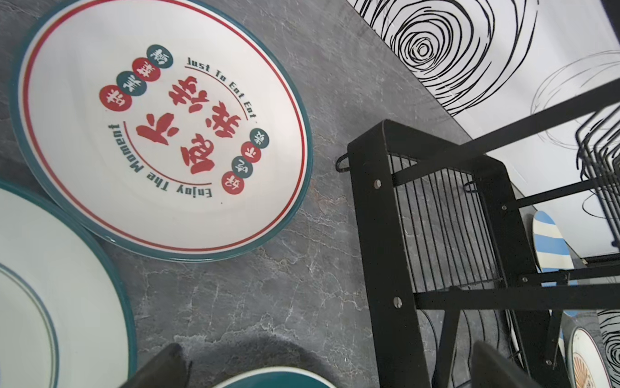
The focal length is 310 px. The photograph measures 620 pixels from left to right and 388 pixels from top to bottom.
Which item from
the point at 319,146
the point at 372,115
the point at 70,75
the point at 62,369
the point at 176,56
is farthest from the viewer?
the point at 372,115

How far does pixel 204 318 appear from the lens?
0.22 metres

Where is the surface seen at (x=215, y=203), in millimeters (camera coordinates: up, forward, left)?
(-6, 241, 71)

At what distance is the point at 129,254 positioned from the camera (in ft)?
0.68

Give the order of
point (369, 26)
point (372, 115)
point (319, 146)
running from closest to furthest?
point (319, 146) → point (372, 115) → point (369, 26)

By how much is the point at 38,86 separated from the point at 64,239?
0.292 ft

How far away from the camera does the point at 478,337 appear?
0.39 metres

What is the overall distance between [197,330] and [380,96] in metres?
0.34

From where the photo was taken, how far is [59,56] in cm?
20.3

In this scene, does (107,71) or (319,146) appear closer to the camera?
(107,71)

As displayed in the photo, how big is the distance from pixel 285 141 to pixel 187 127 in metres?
0.08

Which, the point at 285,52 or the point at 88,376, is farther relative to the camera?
the point at 285,52

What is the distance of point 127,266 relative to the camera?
0.669 feet

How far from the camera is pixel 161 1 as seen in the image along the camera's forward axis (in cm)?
24.4

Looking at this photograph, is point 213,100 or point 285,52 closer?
point 213,100

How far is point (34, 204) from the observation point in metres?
0.17

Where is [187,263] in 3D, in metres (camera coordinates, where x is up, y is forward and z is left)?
(-0.045, 0.225, 0.086)

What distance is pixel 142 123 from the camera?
22.8 centimetres

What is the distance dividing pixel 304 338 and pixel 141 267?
13.4 centimetres

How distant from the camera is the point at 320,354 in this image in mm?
262

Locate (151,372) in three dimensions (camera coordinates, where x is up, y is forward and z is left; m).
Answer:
(-0.041, 0.079, 0.038)

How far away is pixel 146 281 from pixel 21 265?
61mm

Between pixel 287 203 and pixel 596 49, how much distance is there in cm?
51.8
